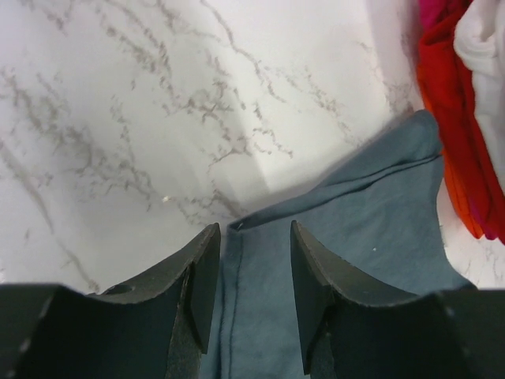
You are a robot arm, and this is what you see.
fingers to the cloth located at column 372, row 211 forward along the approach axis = 1.8 inches
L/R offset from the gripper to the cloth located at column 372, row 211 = Right 3.3 inches
